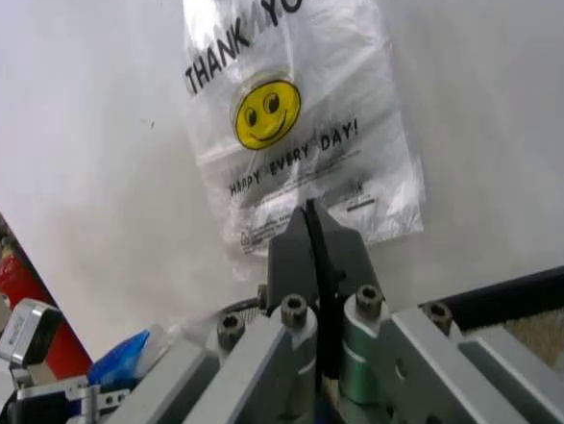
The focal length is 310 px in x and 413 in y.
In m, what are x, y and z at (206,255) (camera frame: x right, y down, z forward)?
(-0.148, 0.064, 0.614)

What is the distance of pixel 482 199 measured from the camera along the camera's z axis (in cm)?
43.7

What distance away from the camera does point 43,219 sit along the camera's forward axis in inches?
28.63

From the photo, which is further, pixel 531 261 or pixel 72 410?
pixel 531 261

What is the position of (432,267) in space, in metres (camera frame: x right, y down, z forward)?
(0.237, 0.066, 0.490)

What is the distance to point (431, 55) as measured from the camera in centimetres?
39.9

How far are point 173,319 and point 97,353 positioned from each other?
319 mm

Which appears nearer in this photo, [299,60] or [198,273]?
[299,60]

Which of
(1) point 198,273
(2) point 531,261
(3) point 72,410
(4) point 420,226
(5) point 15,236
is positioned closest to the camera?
(3) point 72,410

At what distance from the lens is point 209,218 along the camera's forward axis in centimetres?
58.2

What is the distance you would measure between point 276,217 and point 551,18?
367mm

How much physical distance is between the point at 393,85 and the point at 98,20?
48.1cm

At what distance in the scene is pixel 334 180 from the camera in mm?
420

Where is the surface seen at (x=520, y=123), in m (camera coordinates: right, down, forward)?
(0.300, -0.083, 0.396)

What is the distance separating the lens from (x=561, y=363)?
33.4cm

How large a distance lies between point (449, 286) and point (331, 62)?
322 millimetres

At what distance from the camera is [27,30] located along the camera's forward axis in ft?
1.865

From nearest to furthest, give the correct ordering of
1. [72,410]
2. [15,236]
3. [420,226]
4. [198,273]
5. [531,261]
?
[72,410] < [420,226] < [531,261] < [198,273] < [15,236]

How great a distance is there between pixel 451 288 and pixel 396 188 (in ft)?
0.655

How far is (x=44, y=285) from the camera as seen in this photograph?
2.778ft

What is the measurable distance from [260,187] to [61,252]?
591 mm

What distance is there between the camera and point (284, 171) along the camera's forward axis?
44.2cm

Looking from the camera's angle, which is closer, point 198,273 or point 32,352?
point 32,352
